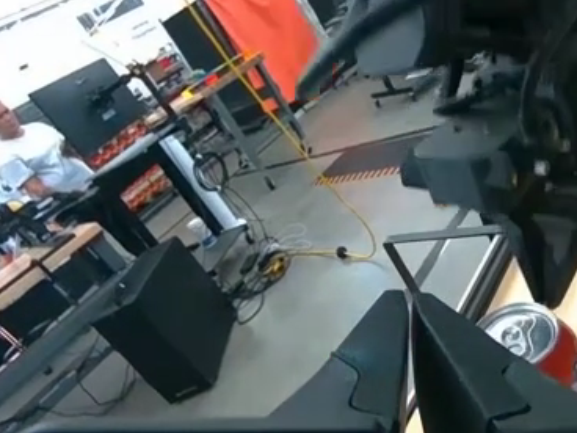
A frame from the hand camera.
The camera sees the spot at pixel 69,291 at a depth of 3.00 m.
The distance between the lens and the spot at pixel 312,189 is 3.98 m.
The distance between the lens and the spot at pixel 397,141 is 3.83 m.
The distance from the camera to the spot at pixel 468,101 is 0.25 m.
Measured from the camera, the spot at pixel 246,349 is 2.58 m away.
